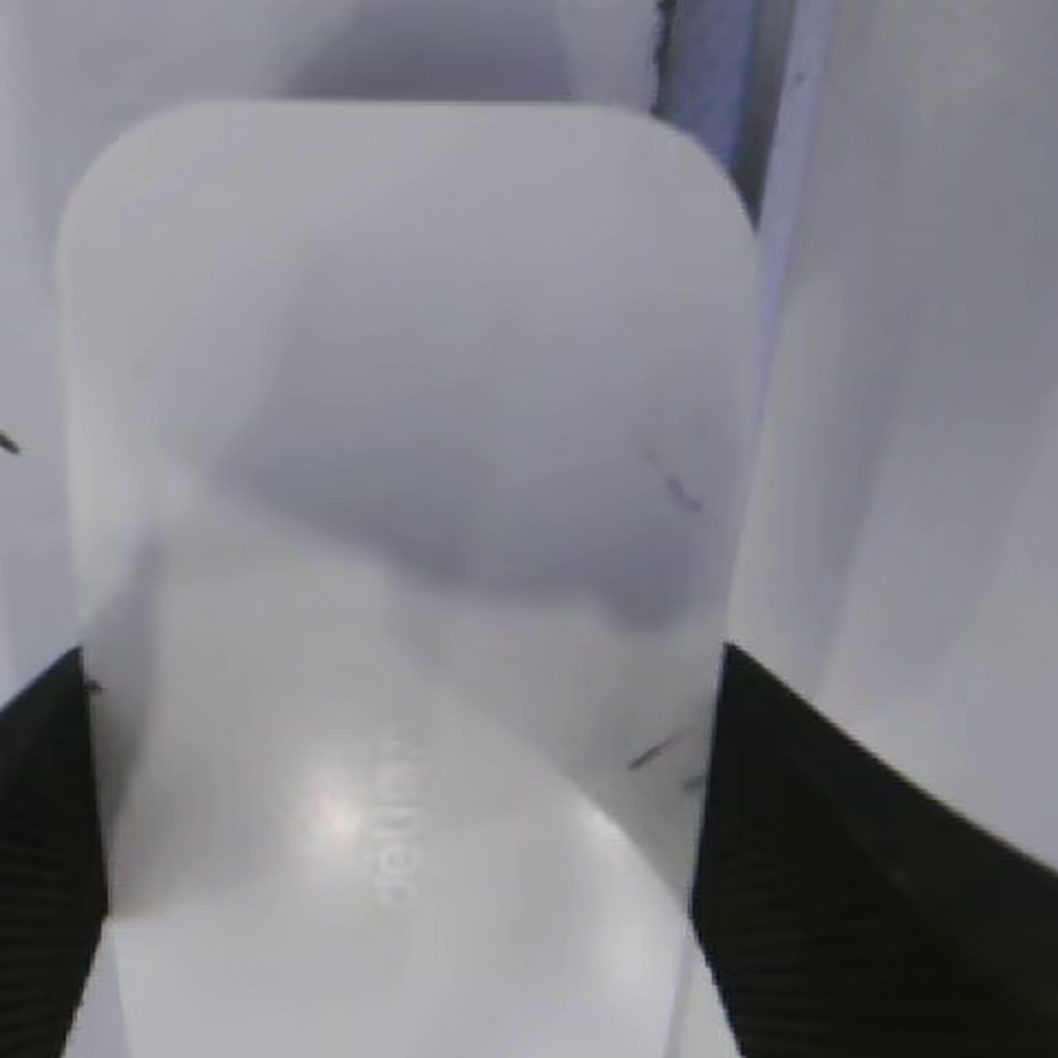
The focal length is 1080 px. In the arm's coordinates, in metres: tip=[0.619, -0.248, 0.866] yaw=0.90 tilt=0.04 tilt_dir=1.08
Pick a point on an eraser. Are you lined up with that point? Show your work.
Eraser: pixel (402, 574)
Where the gripper would land: (395, 715)
Error right in the picture ≈ -0.001 m
Error up in the picture ≈ 0.024 m
Picture right, in the arm's axes = (cos(yaw), sin(yaw)) = (cos(0.90), sin(0.90)) = (0.622, 0.783)
Picture up, in the arm's axes = (-sin(yaw), cos(yaw)) = (-0.783, 0.622)
Move = error right * picture right + error up * picture up = -0.001 * (0.622, 0.783) + 0.024 * (-0.783, 0.622) = (-0.019, 0.014) m
Goal = tip + move = (0.619, -0.248) + (-0.019, 0.014) = (0.600, -0.234) m
Distance to move = sqrt((-0.019)^2 + 0.014^2) = 0.024 m
Lined up (within 0.02 m)? 0.024 >= 0.02, so no
